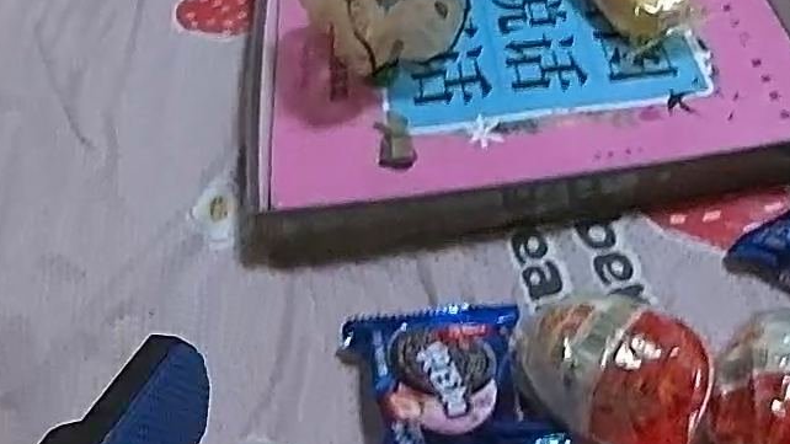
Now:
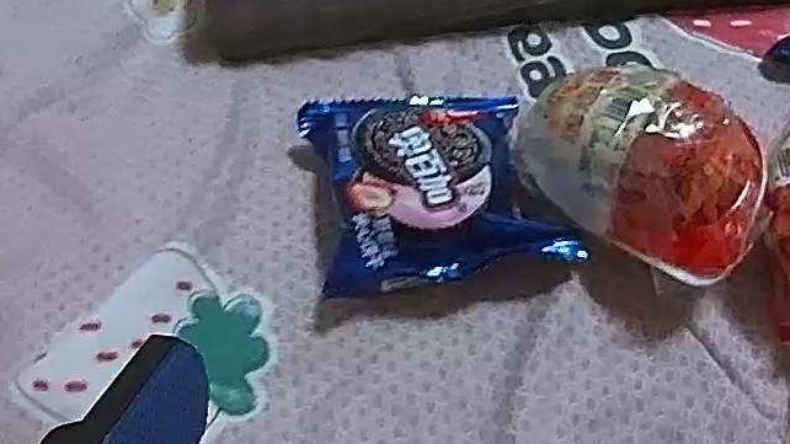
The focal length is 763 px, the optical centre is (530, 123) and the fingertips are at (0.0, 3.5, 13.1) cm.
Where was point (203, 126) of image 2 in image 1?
[264, 331]
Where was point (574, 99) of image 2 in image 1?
[559, 330]
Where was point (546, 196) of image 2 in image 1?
[540, 399]
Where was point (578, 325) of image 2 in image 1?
out of view
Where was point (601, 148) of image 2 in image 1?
[579, 373]
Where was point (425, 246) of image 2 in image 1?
[447, 442]
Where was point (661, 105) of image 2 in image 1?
[624, 341]
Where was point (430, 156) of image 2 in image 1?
[449, 369]
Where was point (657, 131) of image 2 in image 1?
[621, 363]
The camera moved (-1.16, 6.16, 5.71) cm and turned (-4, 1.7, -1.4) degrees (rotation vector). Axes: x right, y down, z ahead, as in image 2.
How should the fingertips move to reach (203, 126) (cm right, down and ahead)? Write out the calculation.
Match in image 1: (264, 331)
Lens distortion: too large to triangulate
Depth by eye ≈ 24.2 cm
Right of the camera ≈ -11.1 cm
Down from the camera ≈ 0.1 cm
From the fingertips = (right, down, depth) - fingertips = (-11.1, 0.1, 24.2) - (0.0, 3.5, 13.1) = (-11.1, -3.4, 11.1) cm
Between the fingers? no
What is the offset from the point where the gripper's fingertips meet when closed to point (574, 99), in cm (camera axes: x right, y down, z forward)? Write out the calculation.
Match in image 1: (559, 330)
Lens distortion: small
With the camera's turn undone = (559, 330) rotated by (4, -1.7, 1.4) degrees = (532, 274)
Disparity in y = 274 - 99 = 175 px
Pixels from centre = 274 - 123 = 151 px
Depth = (focal length × move down - pixels from centre × move ahead) / disparity = (763 × 6.16 - 151 × 5.71) / 175 = (4700.08 - 862.21) / 175 = 3837.87 / 175 = 21.9 cm
Right of the camera = (x - centre x) × depth / focal length = (574 - 530) × 21.9 / 763 = 1.3 cm
Down from the camera = (y - centre y) × depth / focal length = (99 - 123) × 21.9 / 763 = -0.7 cm
From the fingertips = (right, down, depth) - fingertips = (1.3, -0.7, 21.9) - (0.0, 3.5, 13.1) = (1.3, -4.2, 8.8) cm
Between the fingers? no
